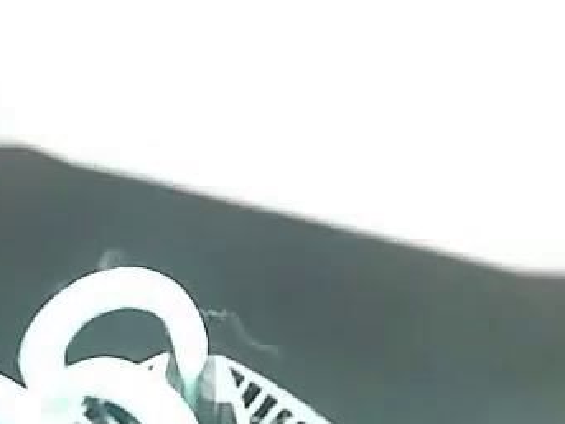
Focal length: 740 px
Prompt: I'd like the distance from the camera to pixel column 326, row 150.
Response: 48.6 centimeters

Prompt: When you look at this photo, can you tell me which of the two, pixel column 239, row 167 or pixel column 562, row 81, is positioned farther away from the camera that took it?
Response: Pixel column 239, row 167

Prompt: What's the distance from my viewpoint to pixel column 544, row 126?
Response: 43.7 centimeters

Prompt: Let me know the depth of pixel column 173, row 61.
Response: 46.2 centimeters

